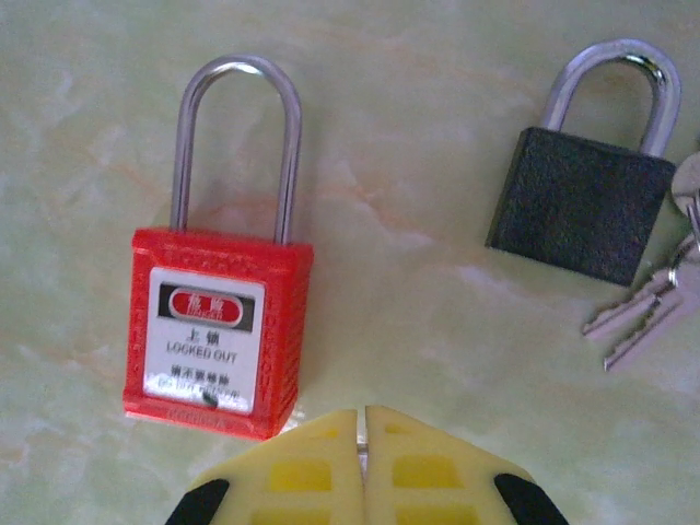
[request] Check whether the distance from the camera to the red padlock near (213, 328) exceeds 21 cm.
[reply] no
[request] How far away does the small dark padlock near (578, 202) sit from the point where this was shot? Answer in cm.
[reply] About 9.0 cm from the camera.
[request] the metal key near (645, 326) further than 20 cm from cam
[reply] no
